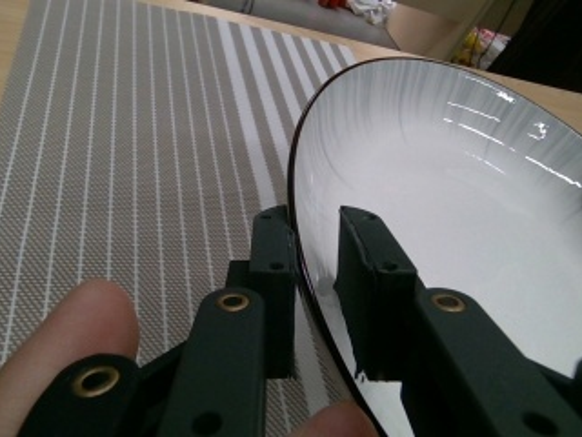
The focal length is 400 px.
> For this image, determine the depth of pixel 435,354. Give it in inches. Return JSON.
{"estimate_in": 2.5}
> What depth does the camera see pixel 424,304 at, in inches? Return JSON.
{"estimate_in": 2.8}
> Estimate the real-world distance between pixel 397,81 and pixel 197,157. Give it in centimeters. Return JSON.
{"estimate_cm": 13.9}
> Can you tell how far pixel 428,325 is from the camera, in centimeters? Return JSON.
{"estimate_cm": 6.6}
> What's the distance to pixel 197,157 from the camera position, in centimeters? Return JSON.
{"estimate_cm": 25.8}
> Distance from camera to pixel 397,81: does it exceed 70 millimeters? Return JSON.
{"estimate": true}
